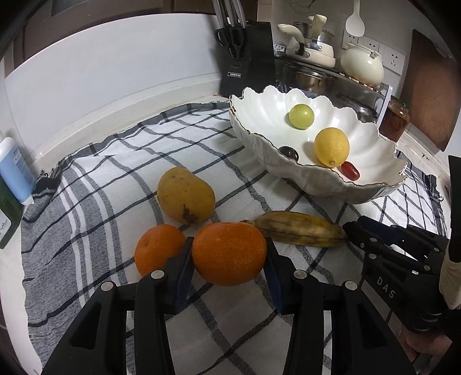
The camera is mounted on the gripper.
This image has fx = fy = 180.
Operator: Getting the checked cloth at (95,184) to the spotted banana at (299,232) means moving it which way on screen, right or left?
Robot: Right
Operator: In the picture, would the mango at (185,194) be moved right or left to get to the checked cloth at (95,184)?
Robot: Left
Operator: Given a 10 cm finger opening, is the mango at (185,194) too wide?
Robot: No
